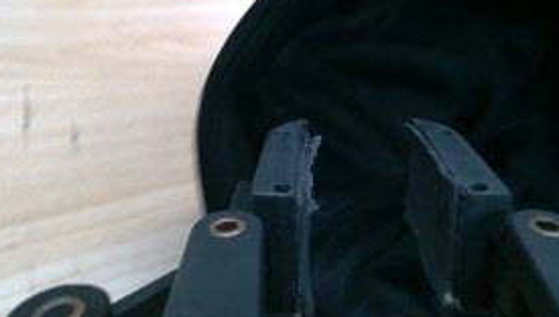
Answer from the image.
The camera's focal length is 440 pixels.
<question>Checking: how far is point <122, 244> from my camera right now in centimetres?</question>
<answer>Close to 19.9cm.</answer>
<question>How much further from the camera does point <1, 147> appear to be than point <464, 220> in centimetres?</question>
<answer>by 14.5cm</answer>
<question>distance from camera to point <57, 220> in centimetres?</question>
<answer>20.1cm, roughly.</answer>
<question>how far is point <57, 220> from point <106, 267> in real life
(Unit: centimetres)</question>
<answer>About 3.1cm.</answer>
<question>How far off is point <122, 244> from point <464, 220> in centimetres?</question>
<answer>It comes to 16.3cm.</answer>
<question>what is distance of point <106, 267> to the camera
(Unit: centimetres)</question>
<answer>Roughly 19.3cm.</answer>
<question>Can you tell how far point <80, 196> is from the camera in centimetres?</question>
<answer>It's 20.9cm away.</answer>
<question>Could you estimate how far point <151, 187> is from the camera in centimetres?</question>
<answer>It's roughly 21.8cm from the lens.</answer>
